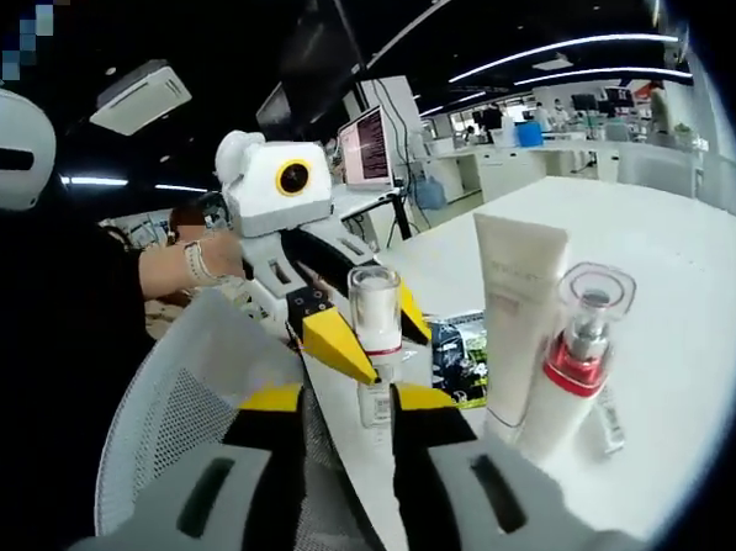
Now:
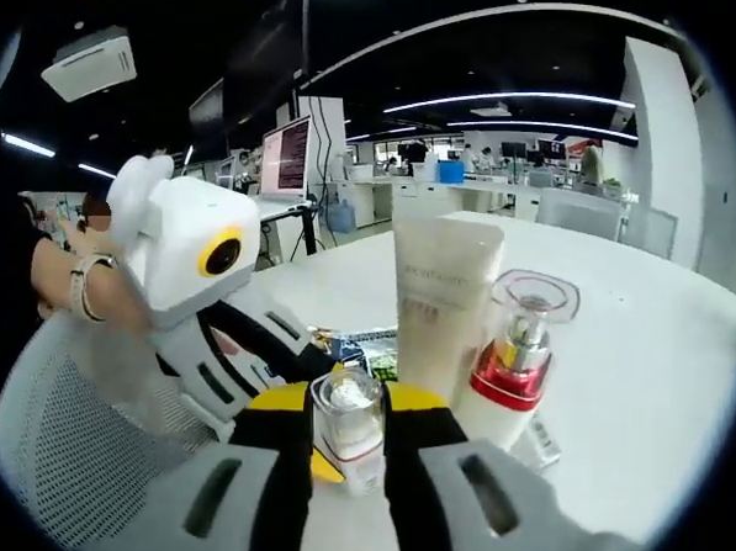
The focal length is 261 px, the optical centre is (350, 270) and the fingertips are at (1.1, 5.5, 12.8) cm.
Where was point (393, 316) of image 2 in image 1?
[483, 302]
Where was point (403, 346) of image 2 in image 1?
[491, 335]
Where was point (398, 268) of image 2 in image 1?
[483, 261]
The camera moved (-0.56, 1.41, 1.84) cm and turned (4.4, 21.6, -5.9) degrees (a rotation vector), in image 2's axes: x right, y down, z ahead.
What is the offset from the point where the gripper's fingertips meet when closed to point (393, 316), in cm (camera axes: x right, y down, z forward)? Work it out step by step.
Match in image 1: (483, 302)
Lens distortion: too large to triangulate
Estimated depth ≈ 37.7 cm
Right of the camera ≈ 6.4 cm
Down from the camera ≈ 6.8 cm
From the fingertips = (right, down, depth) - fingertips = (6.4, 6.8, 37.7) - (1.1, 5.5, 12.8) = (5.3, 1.3, 24.9) cm
Between the fingers? no
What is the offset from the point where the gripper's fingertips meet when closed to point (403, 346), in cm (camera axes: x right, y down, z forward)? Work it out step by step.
Match in image 1: (491, 335)
Lens distortion: too large to triangulate
Estimated depth ≈ 14.0 cm
Right of the camera ≈ 3.0 cm
Down from the camera ≈ 4.3 cm
From the fingertips = (right, down, depth) - fingertips = (3.0, 4.3, 14.0) - (1.1, 5.5, 12.8) = (1.9, -1.2, 1.2) cm
Between the fingers? maybe
